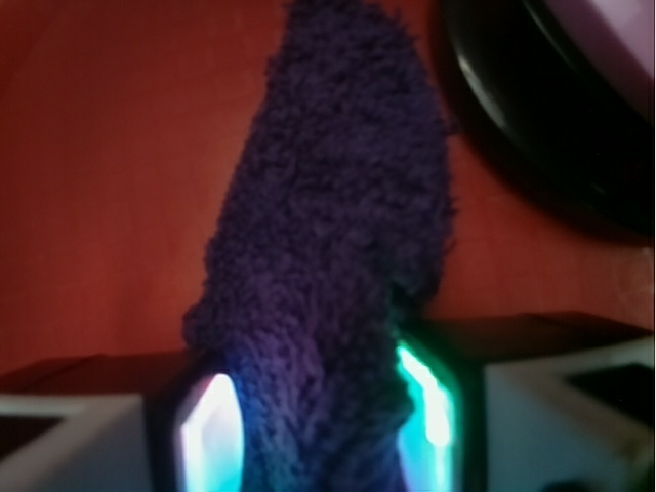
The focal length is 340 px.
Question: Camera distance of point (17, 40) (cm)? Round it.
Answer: 7cm

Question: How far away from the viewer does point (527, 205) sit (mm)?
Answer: 63mm

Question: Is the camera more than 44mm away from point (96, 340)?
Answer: yes

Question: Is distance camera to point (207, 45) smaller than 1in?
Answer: no

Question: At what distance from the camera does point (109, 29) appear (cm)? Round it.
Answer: 7cm

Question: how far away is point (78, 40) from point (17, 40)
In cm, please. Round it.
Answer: 2cm

